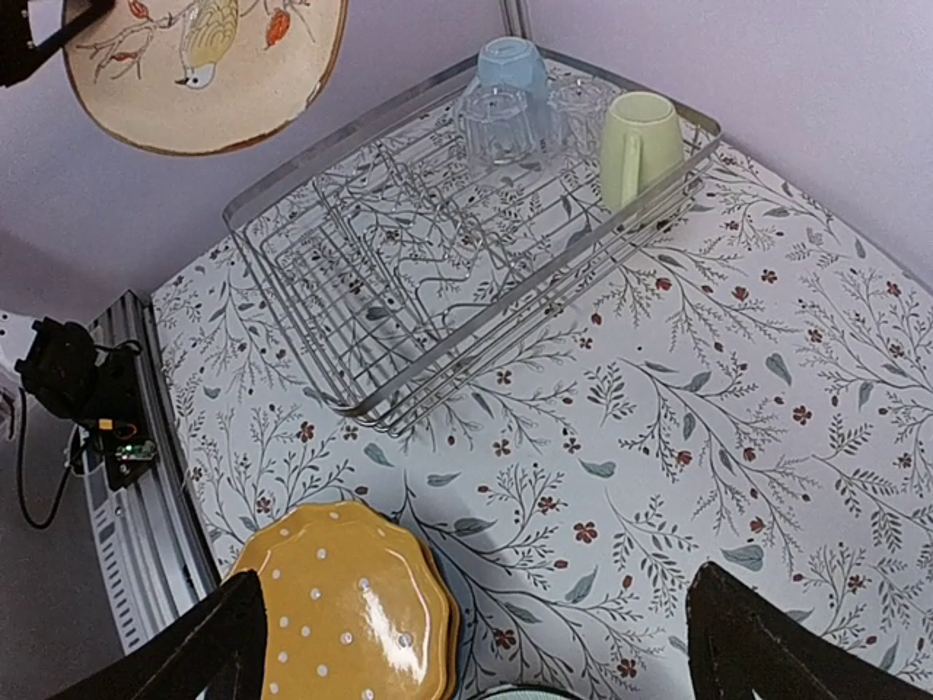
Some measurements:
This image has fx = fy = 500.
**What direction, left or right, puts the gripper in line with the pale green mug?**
right

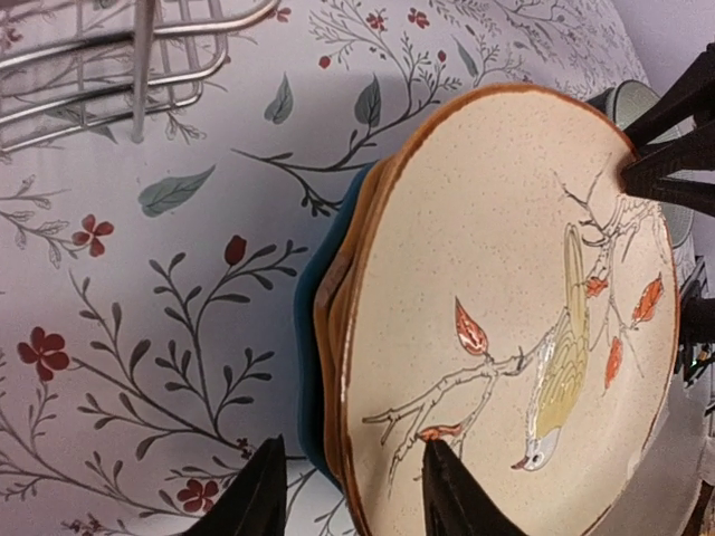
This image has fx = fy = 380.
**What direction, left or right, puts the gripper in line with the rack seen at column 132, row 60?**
left

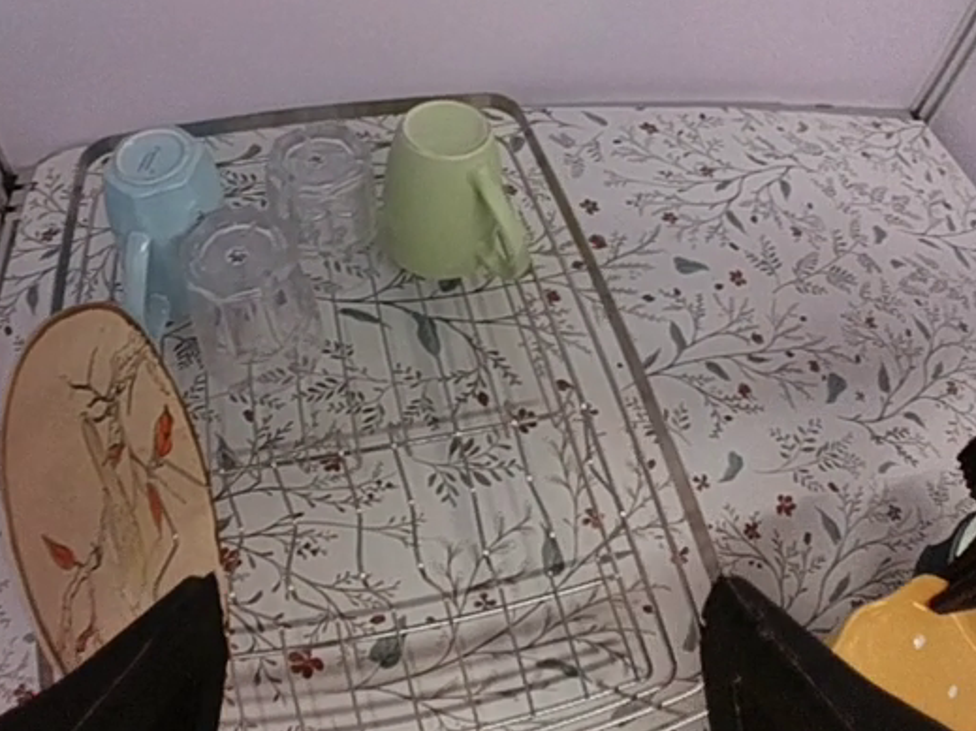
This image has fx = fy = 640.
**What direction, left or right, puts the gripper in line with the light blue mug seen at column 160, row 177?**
left

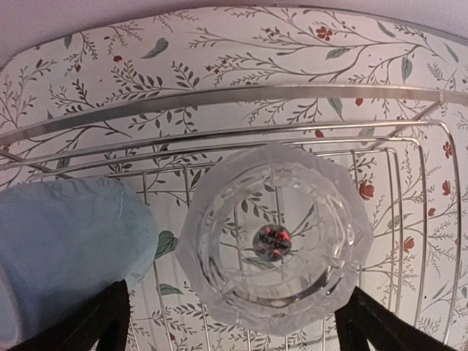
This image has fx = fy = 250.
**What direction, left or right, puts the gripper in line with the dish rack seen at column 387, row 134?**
right

